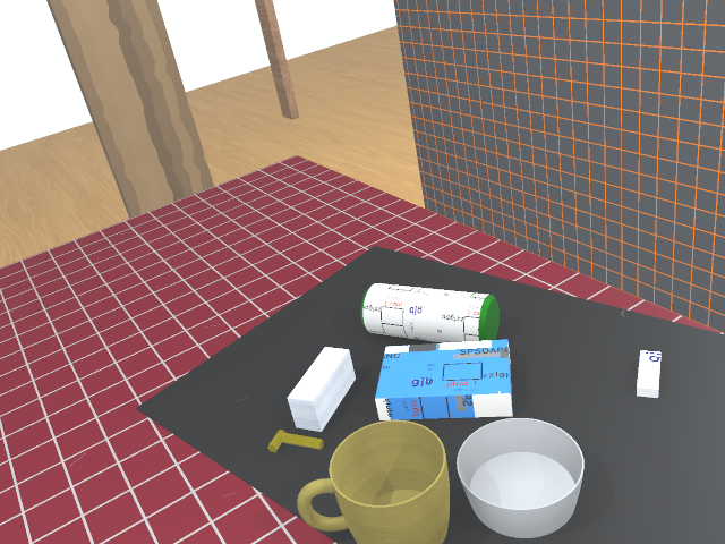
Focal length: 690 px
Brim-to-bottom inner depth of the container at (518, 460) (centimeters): 3.0 centimeters
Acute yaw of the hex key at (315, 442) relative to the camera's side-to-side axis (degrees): 23 degrees
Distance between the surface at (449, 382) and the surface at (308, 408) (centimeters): 12.5 centimeters
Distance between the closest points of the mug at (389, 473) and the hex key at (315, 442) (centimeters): 7.6 centimeters
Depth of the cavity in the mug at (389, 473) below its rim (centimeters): 6.5 centimeters
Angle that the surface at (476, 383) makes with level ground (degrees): 0 degrees
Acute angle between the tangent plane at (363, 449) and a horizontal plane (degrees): 88 degrees
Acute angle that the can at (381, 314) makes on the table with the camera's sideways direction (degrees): 27 degrees
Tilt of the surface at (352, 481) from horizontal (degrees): 84 degrees
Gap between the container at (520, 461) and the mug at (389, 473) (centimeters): 0.8 centimeters
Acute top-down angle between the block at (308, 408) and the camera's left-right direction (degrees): 66 degrees
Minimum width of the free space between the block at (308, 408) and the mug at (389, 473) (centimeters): 9.2 centimeters
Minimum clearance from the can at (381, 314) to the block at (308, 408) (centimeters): 5.8 centimeters
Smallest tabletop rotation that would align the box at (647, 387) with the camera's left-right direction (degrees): 68 degrees
